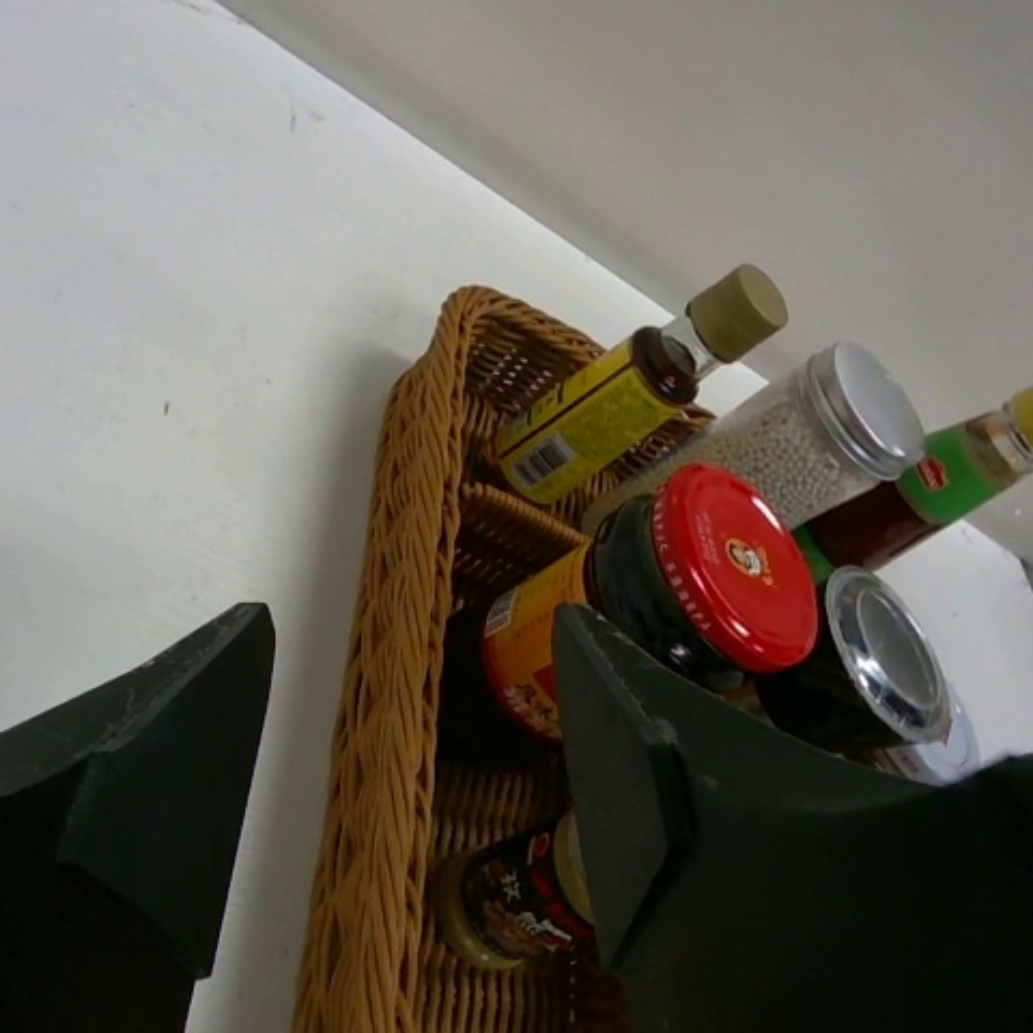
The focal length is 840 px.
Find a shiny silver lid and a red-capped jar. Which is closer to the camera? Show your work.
Shiny silver lid: at (879, 640), depth ≈ 27.6 cm
Red-capped jar: at (694, 569), depth ≈ 22.9 cm
Comparison: 22.9 < 27.6
Closer: red-capped jar
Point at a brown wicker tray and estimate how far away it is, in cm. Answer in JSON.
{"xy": [377, 855], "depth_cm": 23.2}
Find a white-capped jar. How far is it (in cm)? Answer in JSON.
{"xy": [831, 429], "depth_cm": 32.2}
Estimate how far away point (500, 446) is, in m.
0.389
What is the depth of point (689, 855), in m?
0.070
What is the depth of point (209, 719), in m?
0.113
